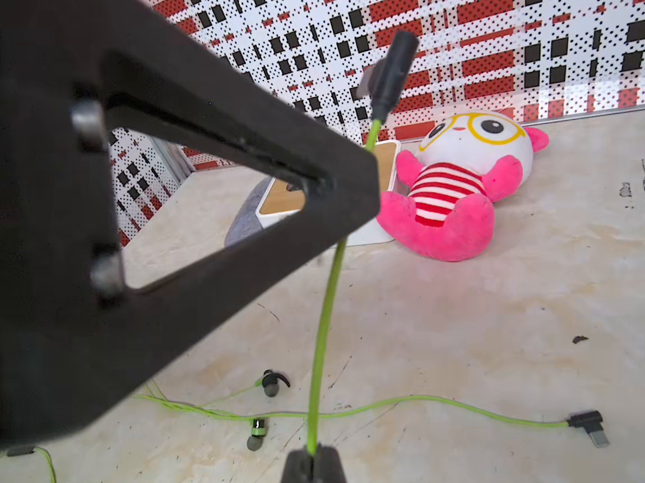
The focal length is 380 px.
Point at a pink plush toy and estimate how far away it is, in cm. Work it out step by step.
Position in the image: (471, 165)
Edge pixels: (413, 251), (494, 112)
Span in the image = √((494 − 413)² + (251 − 112)²) = 161 px
Physical span ≈ 16.7 cm
Depth = focal length × physical span / span in the image = 380 × 16.7 / 161 = 39.4 cm
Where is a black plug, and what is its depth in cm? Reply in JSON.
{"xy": [591, 419], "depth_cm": 25.6}
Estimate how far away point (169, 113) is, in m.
0.078
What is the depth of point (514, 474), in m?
0.252
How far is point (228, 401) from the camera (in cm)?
37.8
